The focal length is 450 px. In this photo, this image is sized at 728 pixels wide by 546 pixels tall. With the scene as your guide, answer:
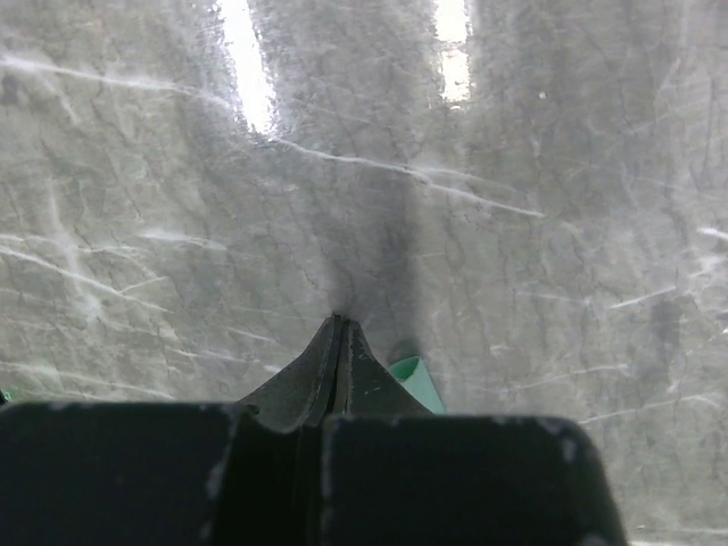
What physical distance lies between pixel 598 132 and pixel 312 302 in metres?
0.10

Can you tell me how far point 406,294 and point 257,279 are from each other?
49 millimetres

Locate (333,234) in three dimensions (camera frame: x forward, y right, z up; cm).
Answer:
(13.9, -0.9, 1.3)

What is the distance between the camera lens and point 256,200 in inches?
5.33

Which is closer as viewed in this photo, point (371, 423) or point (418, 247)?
point (371, 423)

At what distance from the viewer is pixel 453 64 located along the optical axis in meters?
0.12

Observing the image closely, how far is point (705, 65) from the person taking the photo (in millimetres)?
117

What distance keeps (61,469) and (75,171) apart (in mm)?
129

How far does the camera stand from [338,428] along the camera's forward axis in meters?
0.03

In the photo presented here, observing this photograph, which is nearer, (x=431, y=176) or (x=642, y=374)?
(x=431, y=176)

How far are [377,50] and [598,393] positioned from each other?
0.455ft

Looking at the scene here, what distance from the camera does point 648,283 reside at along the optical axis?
143 mm

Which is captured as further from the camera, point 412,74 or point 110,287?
point 110,287

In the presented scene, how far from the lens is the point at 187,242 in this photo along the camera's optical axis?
14.1cm

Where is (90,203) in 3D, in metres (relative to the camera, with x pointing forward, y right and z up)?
(0.137, -0.084, 0.023)

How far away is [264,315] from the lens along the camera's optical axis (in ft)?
0.50

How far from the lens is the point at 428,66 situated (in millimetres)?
119
